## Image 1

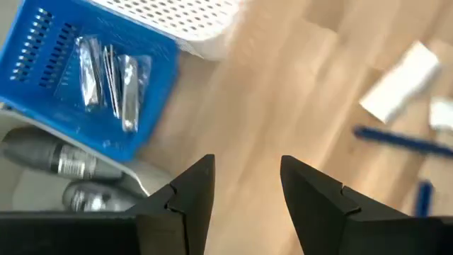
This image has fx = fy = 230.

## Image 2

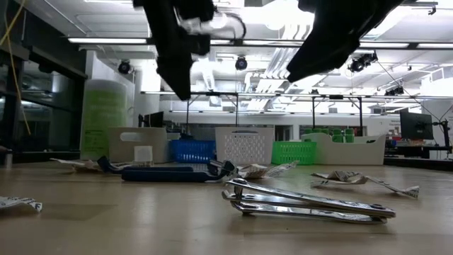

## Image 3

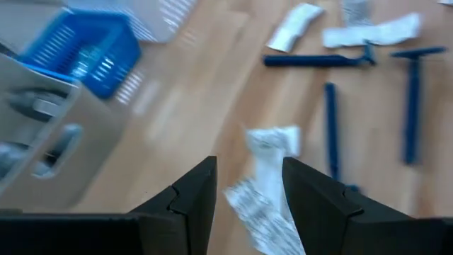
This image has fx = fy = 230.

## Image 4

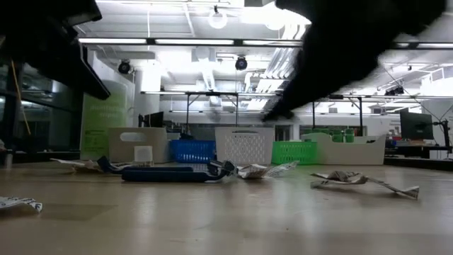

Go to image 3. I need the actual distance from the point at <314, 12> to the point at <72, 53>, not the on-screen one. 38.0 cm
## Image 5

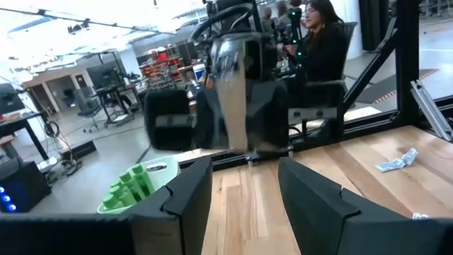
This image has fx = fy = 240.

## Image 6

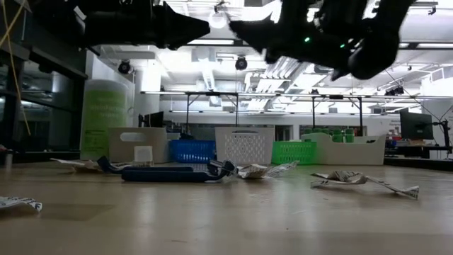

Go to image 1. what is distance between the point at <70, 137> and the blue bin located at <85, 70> 8.8 cm
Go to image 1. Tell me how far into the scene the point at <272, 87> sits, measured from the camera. 23.8 cm
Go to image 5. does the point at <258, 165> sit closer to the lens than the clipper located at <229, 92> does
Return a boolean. False
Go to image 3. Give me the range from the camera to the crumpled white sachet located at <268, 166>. 20.3 cm
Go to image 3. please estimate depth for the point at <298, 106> 23.5 cm
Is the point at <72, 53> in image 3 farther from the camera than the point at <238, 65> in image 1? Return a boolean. True
